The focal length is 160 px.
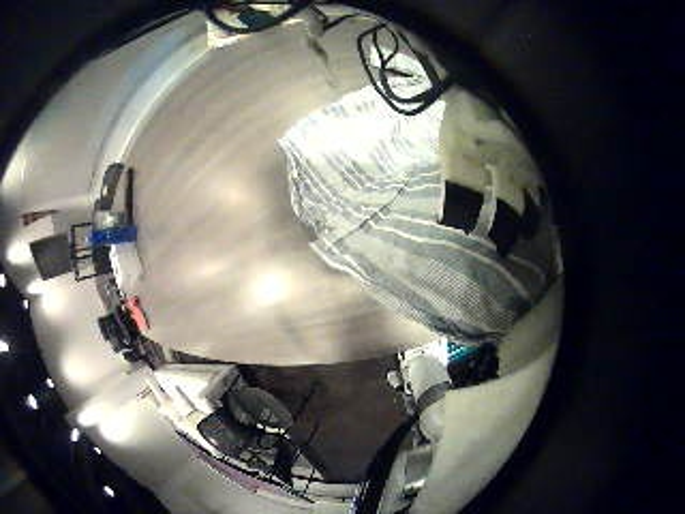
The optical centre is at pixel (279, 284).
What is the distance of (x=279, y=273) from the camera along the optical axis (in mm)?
314

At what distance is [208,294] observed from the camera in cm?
41.5

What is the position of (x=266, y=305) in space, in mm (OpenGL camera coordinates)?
(-27, -44, -345)

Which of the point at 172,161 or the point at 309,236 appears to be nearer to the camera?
the point at 309,236

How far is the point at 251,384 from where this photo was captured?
1668 mm

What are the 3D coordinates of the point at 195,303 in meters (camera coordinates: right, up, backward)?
(-0.251, -0.055, -0.451)

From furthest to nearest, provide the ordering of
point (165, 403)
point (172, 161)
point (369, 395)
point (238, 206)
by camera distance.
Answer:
point (165, 403) > point (369, 395) > point (172, 161) > point (238, 206)

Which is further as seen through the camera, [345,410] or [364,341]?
[345,410]

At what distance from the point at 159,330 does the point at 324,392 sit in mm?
1443

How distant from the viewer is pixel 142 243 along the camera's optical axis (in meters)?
0.539

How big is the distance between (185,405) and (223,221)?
7.450ft

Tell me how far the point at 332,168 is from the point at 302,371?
148.3cm

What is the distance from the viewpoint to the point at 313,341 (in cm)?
31.9

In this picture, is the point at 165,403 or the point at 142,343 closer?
the point at 165,403

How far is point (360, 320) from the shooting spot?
269 millimetres

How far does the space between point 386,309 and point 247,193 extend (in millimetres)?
345

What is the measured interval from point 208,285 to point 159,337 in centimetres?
55.5

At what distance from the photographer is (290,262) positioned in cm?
29.9

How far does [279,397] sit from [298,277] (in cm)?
177.1

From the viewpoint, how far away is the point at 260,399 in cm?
101.3

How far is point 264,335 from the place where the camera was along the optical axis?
36.9 centimetres

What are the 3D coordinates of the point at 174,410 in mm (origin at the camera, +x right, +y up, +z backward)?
(-1504, -1810, -1655)

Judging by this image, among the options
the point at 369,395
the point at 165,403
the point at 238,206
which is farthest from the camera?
the point at 165,403
